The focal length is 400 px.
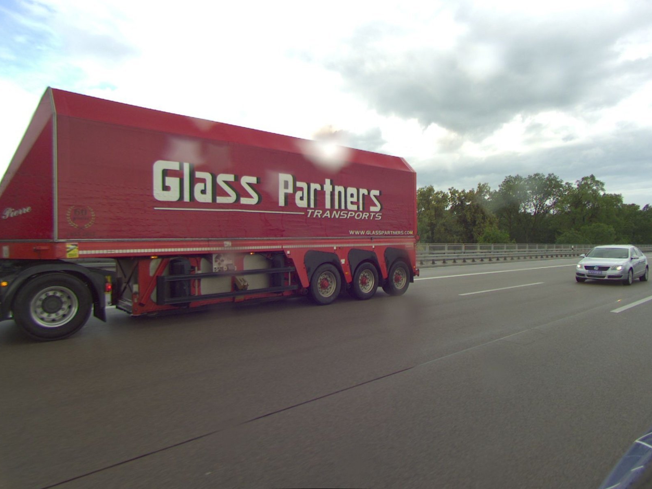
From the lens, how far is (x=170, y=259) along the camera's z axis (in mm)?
7676

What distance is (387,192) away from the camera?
11.1m

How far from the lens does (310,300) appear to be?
9994 mm

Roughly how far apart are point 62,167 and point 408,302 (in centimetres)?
753

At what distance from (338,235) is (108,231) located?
5088mm

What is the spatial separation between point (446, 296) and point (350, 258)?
2970 mm

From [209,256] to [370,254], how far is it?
437 cm

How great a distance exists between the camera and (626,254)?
15716 millimetres

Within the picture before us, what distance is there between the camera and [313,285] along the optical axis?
9.61m

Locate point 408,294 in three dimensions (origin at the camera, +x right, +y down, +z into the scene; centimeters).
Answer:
(230, 135, 1127)

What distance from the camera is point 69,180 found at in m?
6.47

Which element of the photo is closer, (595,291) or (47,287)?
(47,287)

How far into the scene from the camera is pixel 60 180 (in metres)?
6.51

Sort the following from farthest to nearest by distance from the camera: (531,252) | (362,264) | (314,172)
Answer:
(531,252) > (362,264) > (314,172)

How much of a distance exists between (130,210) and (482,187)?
74.0 metres

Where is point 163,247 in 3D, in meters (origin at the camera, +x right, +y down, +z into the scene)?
(-2.87, 0.05, 7.15)

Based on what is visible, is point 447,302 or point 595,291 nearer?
point 447,302

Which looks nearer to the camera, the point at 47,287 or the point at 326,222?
the point at 47,287

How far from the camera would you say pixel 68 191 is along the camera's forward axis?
255 inches

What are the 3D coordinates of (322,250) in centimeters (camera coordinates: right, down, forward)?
(-7, 12, 952)

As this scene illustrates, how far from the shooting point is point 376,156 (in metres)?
11.2

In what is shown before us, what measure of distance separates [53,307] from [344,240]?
6.13 m

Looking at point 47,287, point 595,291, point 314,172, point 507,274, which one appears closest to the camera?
point 47,287
